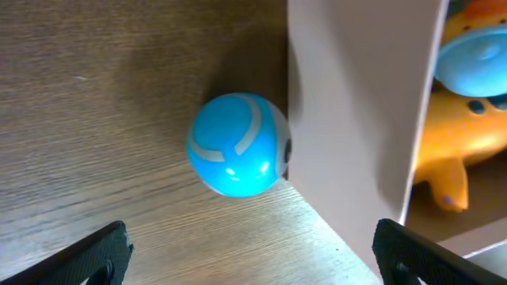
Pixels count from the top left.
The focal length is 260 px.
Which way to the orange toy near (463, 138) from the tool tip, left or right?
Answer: right
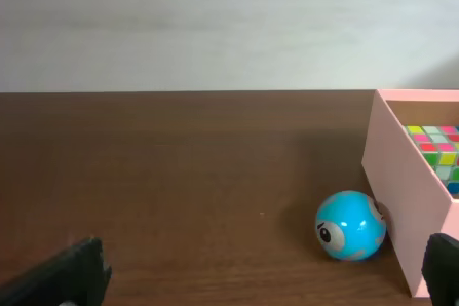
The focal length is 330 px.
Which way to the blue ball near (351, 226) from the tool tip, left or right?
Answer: right
